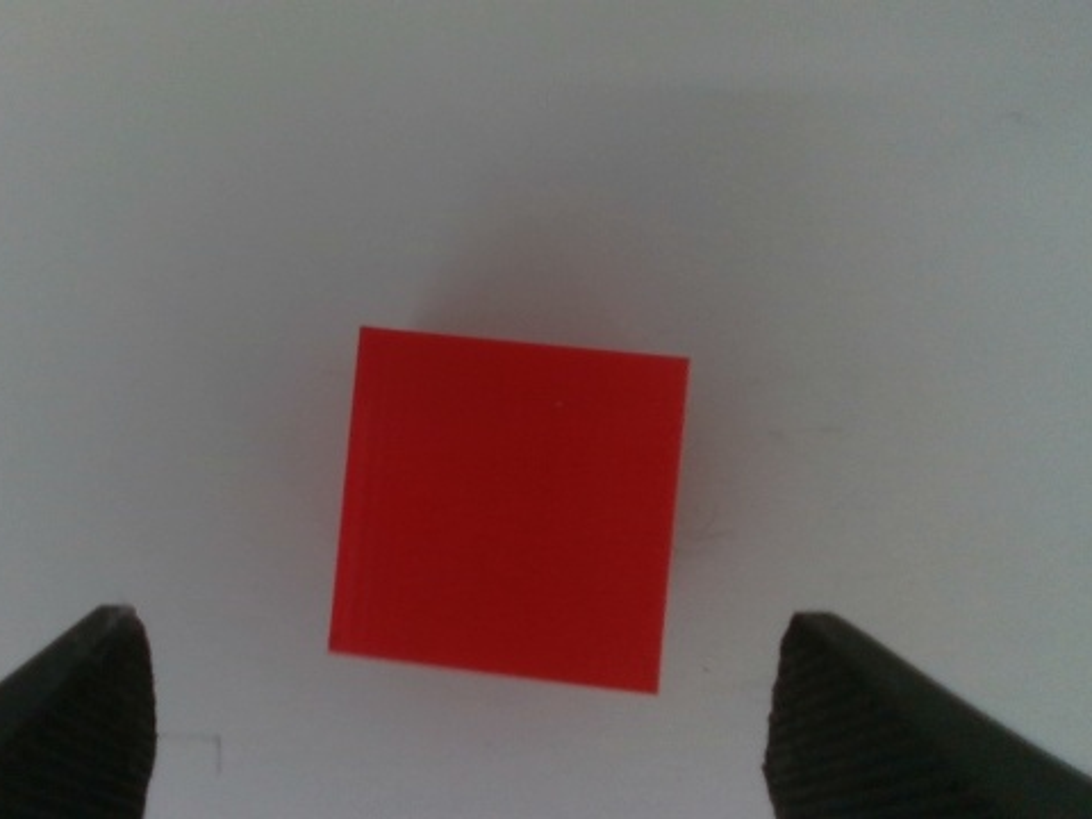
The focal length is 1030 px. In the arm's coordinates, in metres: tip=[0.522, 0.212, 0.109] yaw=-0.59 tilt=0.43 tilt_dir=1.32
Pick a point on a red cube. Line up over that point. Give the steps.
Red cube: pixel (508, 508)
Going straight down, the gripper lands at: (487, 631)
Error right in the picture ≈ 0.003 m
Error up in the picture ≈ 0.019 m
Picture right, in the arm's axes = (cos(yaw), sin(yaw)) = (cos(-0.59), sin(-0.59)) = (0.831, -0.556)
Picture up, in the arm's axes = (-sin(yaw), cos(yaw)) = (0.556, 0.831)
Move = error right × picture right + error up × picture up = 0.003 × (0.831, -0.556) + 0.019 × (0.556, 0.831) = (0.013, 0.014) m
Target = tip + move = (0.522, 0.212) + (0.013, 0.014) = (0.535, 0.226) m
Distance to move = √(0.013² + 0.014²) = 0.019 m
Already lined up (within 0.02 m)? 0.019 < 0.02, so yes
